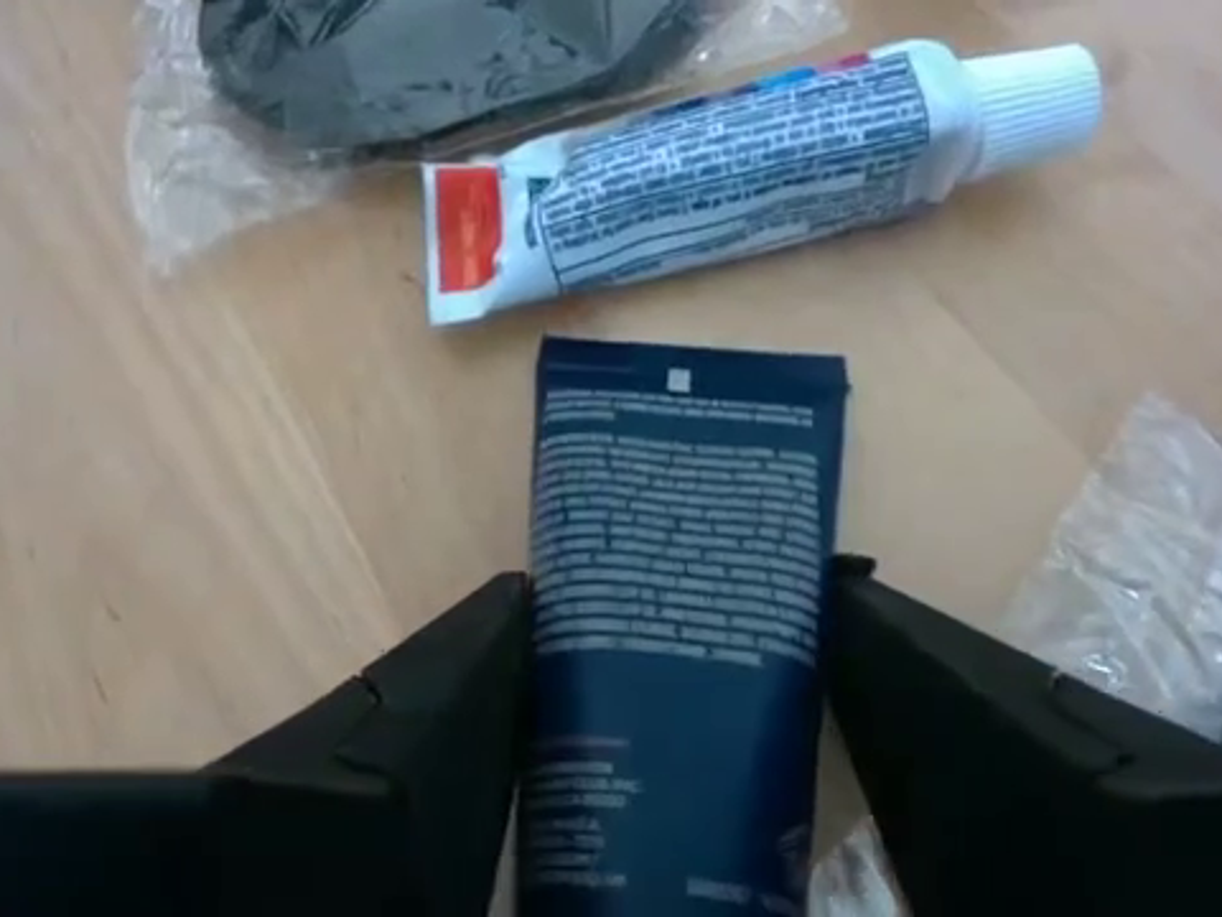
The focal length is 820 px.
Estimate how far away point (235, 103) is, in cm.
12.9
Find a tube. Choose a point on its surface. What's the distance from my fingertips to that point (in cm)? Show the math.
Where the fingertips would meet: at (672, 603), depth ≈ 10.9 cm
Tube: at (767, 166), depth ≈ 10.6 cm
Ahead = object depth − fingertip depth = 10.6 − 10.9 = -0.3 cm
Right of the fingertips ≈ 1.2 cm
Down from the fingertips ≈ -5.7 cm
Straight-line distance = √(ahead² + right² + down²) = √((-0.3)² + 1.2² + (-5.7)²) = 5.8 cm
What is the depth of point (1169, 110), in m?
0.12
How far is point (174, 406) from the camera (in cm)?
11.6
